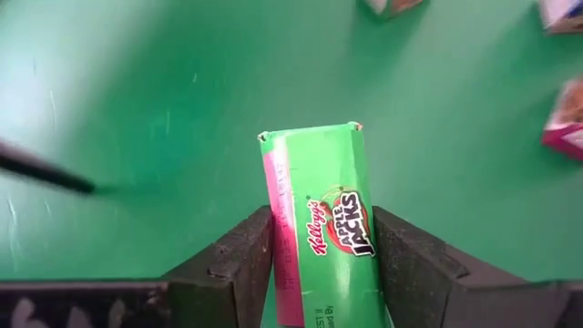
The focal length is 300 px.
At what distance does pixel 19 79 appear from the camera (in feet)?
0.861

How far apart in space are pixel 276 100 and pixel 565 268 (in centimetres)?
27.1

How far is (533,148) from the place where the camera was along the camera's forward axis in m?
0.257

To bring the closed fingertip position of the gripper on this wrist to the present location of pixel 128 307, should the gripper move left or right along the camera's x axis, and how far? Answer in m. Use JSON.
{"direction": "left", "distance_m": 0.030}

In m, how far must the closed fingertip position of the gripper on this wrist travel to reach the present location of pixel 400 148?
0.170

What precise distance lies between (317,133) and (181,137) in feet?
0.610

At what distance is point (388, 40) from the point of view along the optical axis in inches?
11.20

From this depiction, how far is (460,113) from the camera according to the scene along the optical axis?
265 millimetres

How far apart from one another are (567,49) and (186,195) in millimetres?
383

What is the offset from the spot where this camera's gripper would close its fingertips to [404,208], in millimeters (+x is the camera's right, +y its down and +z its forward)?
(80, 15, 131)

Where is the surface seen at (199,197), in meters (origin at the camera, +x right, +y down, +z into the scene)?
(-0.076, 0.025, 0.239)

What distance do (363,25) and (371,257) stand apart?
26.4 centimetres

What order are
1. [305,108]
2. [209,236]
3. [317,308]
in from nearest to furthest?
[317,308], [209,236], [305,108]

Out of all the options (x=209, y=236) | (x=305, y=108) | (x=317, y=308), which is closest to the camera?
(x=317, y=308)

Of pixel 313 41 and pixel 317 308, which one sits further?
pixel 313 41

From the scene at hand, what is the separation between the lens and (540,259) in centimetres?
23.2

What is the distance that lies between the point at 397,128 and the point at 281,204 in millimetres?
194

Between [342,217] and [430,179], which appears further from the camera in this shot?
[430,179]

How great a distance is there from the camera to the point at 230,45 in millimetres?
279

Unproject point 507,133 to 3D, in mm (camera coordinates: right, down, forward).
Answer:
(191, -30, 261)

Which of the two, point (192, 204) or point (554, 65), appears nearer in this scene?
point (192, 204)

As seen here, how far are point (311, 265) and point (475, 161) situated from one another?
224mm

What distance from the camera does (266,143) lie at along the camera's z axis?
102 millimetres

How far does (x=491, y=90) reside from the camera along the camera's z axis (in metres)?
0.272

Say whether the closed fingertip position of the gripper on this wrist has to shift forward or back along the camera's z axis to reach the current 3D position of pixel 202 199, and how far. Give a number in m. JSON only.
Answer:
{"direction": "forward", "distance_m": 0.129}

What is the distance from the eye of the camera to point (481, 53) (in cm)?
28.3

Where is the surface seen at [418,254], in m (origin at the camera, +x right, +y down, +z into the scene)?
(0.030, 0.021, 0.070)
